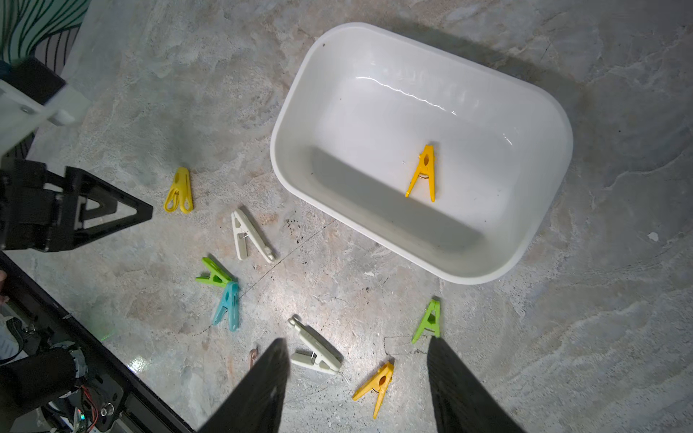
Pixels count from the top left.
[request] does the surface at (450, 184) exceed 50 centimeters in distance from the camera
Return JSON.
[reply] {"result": false}
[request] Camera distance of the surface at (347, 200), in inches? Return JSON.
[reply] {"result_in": 11.2}
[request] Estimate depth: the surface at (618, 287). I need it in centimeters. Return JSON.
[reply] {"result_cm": 23.6}
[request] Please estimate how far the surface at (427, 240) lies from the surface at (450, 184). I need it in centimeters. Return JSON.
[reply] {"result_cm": 6.2}
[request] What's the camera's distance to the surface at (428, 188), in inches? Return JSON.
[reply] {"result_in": 10.6}
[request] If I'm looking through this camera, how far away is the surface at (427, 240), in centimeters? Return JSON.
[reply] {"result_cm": 26.7}
